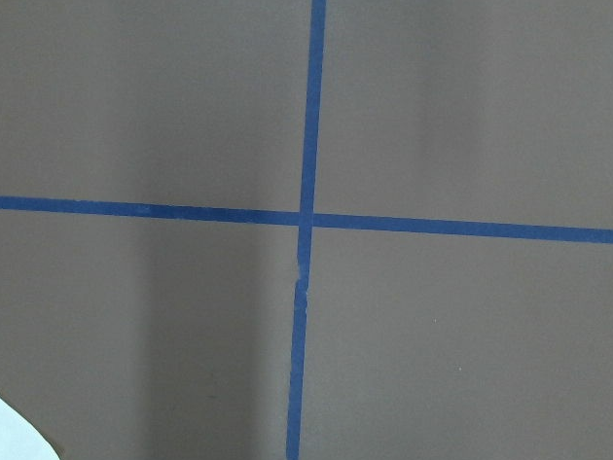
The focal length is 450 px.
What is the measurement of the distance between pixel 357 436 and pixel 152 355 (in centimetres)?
16.8

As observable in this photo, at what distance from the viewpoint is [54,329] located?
1.137 feet

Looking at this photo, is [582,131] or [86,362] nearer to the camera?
[582,131]

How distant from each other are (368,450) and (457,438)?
6.8 cm

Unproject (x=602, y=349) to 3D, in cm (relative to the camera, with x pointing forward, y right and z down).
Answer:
(32.8, 21.7, 8.8)

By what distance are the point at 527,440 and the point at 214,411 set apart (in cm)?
23.8

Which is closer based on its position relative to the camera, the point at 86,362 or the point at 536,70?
the point at 536,70

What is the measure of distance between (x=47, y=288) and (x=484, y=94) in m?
0.354

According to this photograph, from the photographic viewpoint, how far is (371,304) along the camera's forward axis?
1.093ft

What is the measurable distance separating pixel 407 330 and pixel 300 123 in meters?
0.171

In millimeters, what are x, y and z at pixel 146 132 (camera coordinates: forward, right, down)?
(331, -118, -72)

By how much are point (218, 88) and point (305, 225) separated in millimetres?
117

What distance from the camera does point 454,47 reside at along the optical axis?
31.5cm

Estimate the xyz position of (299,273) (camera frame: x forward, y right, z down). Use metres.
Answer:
(0.334, -0.005, 0.033)

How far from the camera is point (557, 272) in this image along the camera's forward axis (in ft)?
1.065

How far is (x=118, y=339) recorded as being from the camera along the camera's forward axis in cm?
34.5

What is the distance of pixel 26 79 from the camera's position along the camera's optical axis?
0.332 m

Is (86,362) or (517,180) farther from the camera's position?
(86,362)

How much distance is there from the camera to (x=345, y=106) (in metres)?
0.322

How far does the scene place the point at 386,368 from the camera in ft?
1.103

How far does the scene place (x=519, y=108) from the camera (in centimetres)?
31.7
